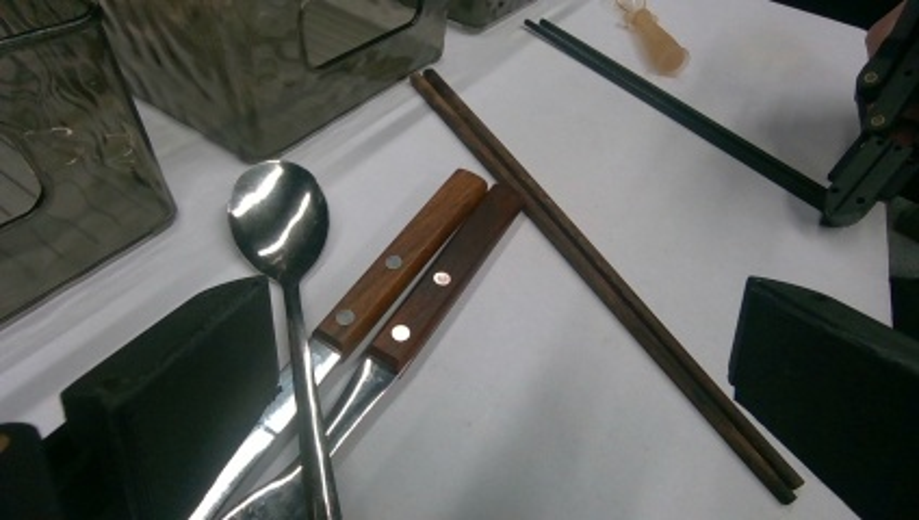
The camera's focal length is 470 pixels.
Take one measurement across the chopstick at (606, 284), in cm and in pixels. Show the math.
Actual size ≈ 24.7 cm
Edge pixels: (419, 74), (794, 495)
Apparent size = sqrt((794 - 419)^2 + (495 - 74)^2) = 564 px
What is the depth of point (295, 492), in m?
0.122
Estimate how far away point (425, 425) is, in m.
0.141
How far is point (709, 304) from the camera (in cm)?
18.8
